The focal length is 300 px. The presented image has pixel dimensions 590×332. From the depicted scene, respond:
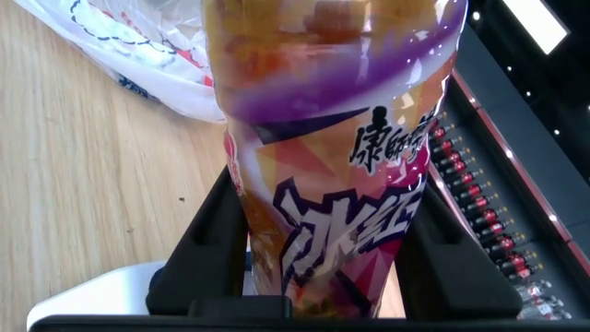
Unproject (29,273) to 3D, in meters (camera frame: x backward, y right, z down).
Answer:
(-0.153, -0.136, 0.054)

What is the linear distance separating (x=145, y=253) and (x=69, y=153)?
3.39 inches

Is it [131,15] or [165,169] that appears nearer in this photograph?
[165,169]

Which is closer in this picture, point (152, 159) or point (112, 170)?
point (112, 170)

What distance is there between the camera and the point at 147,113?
0.966ft

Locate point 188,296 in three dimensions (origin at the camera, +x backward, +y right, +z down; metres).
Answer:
(-0.065, -0.023, 0.028)

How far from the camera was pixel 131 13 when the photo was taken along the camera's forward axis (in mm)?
364

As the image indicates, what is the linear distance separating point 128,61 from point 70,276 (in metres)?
0.178

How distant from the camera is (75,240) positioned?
17.9cm

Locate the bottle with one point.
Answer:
[341, 175]

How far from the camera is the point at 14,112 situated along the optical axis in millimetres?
185

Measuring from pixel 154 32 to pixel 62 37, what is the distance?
0.163 metres

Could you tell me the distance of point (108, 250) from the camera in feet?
0.635

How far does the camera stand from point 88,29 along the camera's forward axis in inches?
9.49

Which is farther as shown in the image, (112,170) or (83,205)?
(112,170)

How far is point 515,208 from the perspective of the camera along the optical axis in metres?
1.714

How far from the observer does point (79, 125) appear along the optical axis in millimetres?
222

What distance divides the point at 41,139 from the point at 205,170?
0.520 ft
